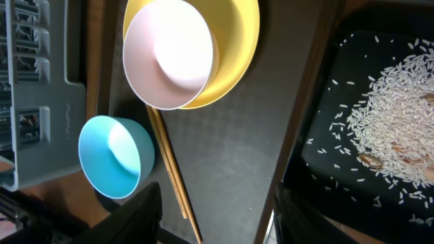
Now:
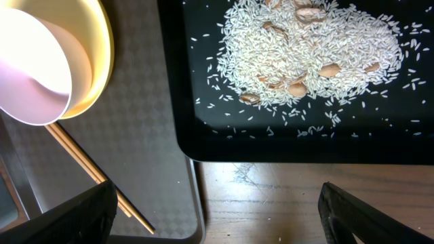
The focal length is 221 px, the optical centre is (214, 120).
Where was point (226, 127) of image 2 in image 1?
[328, 178]
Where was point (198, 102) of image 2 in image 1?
[309, 142]
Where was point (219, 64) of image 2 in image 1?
[351, 115]
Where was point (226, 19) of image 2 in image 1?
[381, 76]
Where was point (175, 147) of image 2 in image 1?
[264, 174]
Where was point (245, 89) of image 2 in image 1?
[370, 150]
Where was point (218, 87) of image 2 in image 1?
[338, 137]
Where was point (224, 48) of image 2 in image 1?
[365, 102]
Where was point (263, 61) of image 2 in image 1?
[408, 132]
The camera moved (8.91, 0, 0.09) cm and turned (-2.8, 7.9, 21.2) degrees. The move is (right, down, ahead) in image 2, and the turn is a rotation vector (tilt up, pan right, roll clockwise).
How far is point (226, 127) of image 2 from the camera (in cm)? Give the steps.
In image 1: (328, 178)
Lens distortion: small
Without the rotation = (328, 178) rotated by (2.8, -7.9, -21.2) degrees = (302, 127)
Parallax in x = 302 − 226 = 76 px
Pixels from centre = 302 − 214 = 88 px
Depth = (focal length × move right − pixels from centre × move ahead) / parallax = (221 × 8.91 − 88 × 0.09) / 76 = (1969.11 − 7.92) / 76 = 1961.19 / 76 = 25.8 cm
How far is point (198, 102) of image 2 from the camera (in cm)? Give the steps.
In image 1: (309, 142)
Lens distortion: small
Without the rotation = (309, 142) rotated by (2.8, -7.9, -21.2) degrees = (275, 102)
Parallax in x = 275 − 198 = 77 px
Pixels from centre = 275 − 214 = 61 px
Depth = (focal length × move right − pixels from centre × move ahead) / parallax = (221 × 8.91 − 61 × 0.09) / 77 = (1969.11 − 5.49) / 77 = 1963.62 / 77 = 25.5 cm
